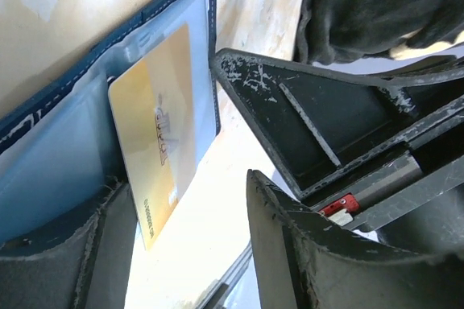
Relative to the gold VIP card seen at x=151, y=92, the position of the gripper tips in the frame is lower.
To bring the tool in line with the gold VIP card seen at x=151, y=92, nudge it left.
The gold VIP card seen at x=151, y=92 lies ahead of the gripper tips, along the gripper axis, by 1.1 centimetres.
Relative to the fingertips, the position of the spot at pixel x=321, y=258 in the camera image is lower.
